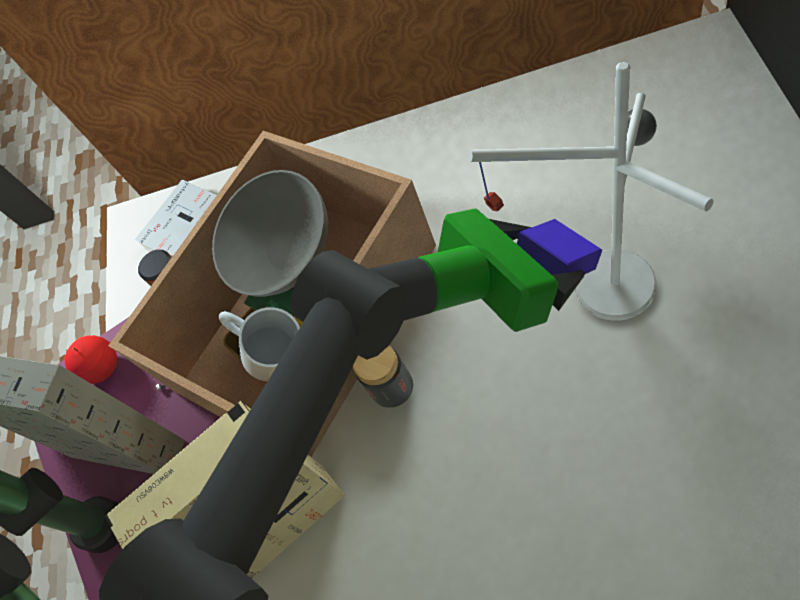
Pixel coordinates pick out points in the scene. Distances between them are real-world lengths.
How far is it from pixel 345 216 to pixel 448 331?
272 mm

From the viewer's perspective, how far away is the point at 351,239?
1.17 meters

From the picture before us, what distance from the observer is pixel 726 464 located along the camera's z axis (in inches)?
35.09

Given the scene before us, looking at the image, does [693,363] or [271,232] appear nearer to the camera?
[693,363]

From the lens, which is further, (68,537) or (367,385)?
(68,537)

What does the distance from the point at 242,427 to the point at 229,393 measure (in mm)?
613

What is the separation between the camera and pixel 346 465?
3.296 ft

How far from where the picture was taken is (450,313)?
3.523ft

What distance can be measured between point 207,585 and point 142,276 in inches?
28.97

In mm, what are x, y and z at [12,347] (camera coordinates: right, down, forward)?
(-1111, 136, 2109)

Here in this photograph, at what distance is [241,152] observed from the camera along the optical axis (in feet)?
4.81

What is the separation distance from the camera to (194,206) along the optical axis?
1.25m

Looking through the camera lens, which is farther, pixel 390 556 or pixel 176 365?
pixel 176 365

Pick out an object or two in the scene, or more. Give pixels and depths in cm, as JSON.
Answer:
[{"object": "block", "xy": [559, 248], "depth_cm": 69.4}, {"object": "bowl", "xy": [269, 233], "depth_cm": 105.2}]

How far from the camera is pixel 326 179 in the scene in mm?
1100

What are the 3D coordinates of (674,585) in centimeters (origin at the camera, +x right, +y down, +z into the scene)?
(31.5, 32.8, 84.5)

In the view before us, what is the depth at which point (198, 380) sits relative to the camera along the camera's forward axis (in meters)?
1.12

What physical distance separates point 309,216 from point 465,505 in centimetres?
44.3
